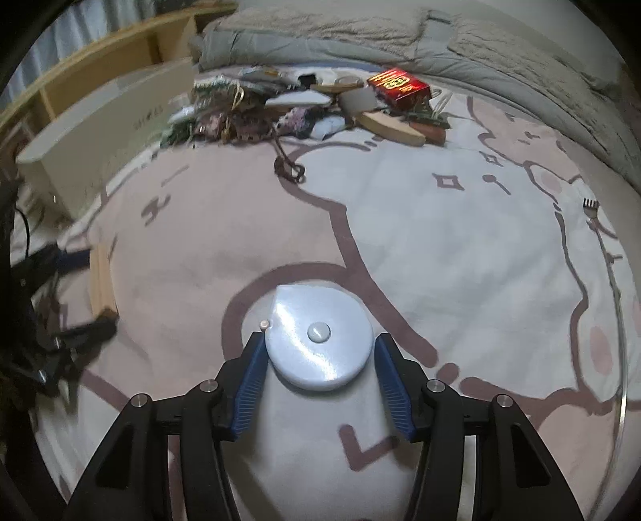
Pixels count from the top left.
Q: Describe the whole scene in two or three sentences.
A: A black two-fingered gripper with blue pads reaches towards a round, glossy, pale disc on a cloth printed with cartoon-like outlines. A pile of assorted small items, including a red box, sits at the far side of the cloth. Grey bedding lies behind the pile, and a pale box and a wooden frame are at the upper left.
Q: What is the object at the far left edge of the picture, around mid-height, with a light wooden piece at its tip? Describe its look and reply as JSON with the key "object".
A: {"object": "black mechanical device"}
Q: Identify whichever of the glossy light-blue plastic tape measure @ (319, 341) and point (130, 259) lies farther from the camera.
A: point (130, 259)
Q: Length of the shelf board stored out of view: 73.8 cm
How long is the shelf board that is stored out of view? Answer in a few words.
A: 73.8 cm
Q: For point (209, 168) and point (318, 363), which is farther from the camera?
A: point (209, 168)
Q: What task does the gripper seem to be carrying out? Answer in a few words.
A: Grasping a round, white object
